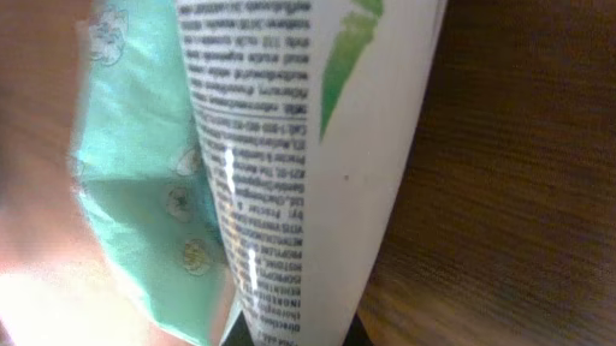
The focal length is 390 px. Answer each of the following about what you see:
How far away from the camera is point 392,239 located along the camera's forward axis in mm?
101

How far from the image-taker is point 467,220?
0.09m

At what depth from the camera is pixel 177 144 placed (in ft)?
0.35

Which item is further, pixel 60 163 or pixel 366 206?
pixel 60 163

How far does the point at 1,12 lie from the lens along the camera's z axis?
0.27 metres

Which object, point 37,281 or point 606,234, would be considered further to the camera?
point 37,281

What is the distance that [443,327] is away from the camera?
9.7cm

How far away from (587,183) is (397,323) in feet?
0.19

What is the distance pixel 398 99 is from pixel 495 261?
47mm

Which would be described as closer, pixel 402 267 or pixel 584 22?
pixel 584 22

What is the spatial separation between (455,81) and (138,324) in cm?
22.6

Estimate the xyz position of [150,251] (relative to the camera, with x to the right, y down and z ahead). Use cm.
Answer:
(-4.5, 2.3, 11.0)

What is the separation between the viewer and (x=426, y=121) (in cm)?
8.8

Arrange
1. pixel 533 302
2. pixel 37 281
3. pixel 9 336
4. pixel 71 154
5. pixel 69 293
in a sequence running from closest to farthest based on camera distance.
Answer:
pixel 533 302, pixel 71 154, pixel 69 293, pixel 37 281, pixel 9 336

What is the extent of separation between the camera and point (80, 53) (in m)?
0.20

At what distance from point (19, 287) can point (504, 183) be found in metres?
0.53

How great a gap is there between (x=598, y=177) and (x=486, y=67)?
0.092ft

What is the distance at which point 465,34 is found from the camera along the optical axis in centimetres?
7.9

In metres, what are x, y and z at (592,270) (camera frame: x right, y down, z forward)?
(0.053, 0.018, 0.074)

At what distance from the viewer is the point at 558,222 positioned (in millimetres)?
76

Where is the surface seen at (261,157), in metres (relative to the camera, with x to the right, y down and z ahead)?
(-0.007, -0.002, 0.055)

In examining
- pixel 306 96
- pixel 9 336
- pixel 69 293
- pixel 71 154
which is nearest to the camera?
pixel 306 96
